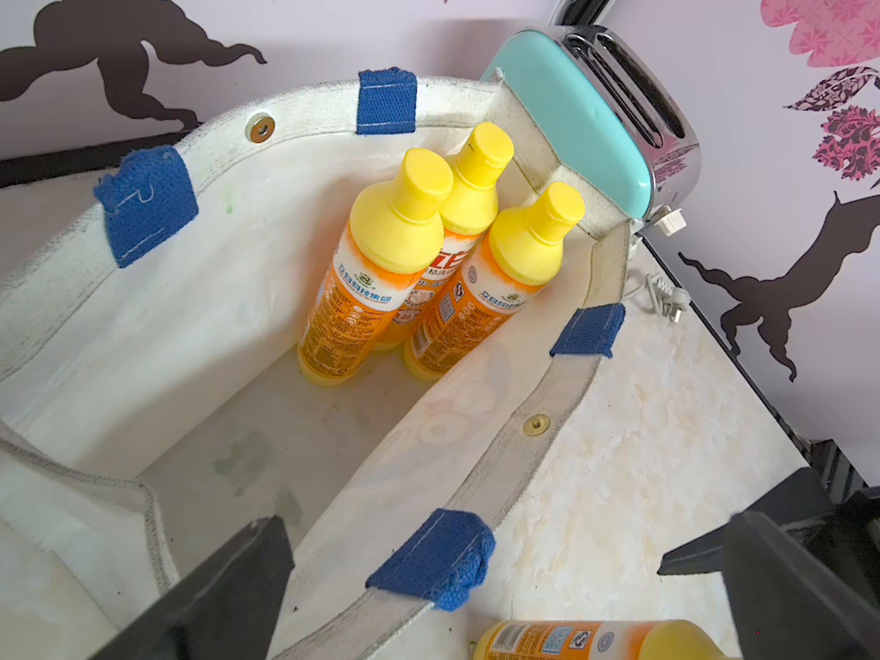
the move from the tall orange plastic dish-soap bottle @ (513, 263) to the orange dish soap bottle @ (396, 233) in camera left/right, up/down, forward/back? I need it in cm. 6.6 to the left, then 1.4 up, then 4.5 back
If the fingers spread to 10 centimetres, is the tall orange plastic dish-soap bottle @ (513, 263) narrow enough for them? Write 1 for yes and 0 for no. 1
